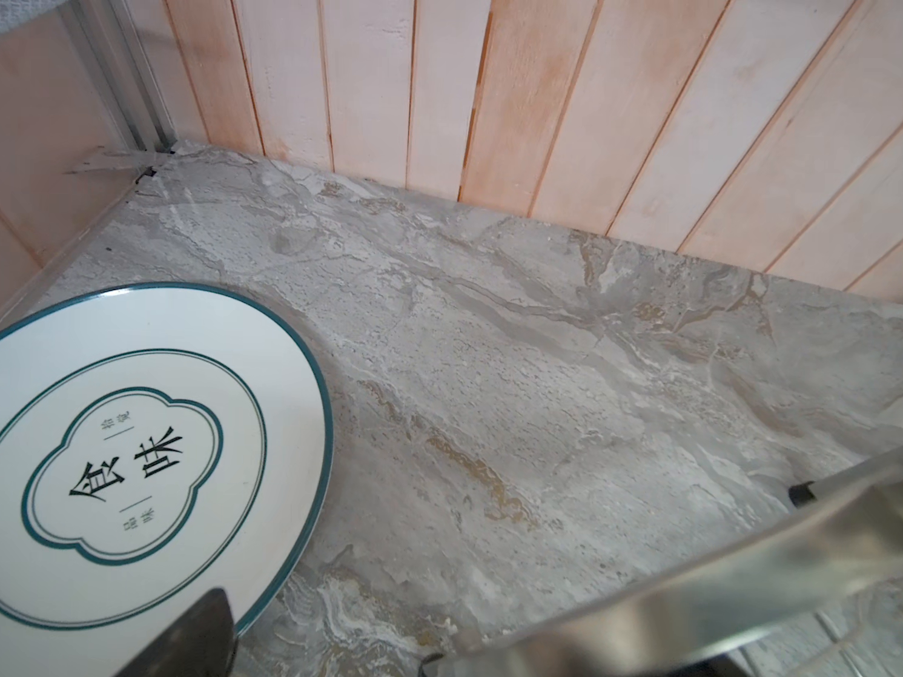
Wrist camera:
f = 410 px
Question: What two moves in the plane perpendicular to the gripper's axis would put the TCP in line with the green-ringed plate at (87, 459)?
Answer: left 168 millimeters, then down 40 millimeters

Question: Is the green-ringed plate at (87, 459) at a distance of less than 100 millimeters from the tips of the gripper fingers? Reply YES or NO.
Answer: NO

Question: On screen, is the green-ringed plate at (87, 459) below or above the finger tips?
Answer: above

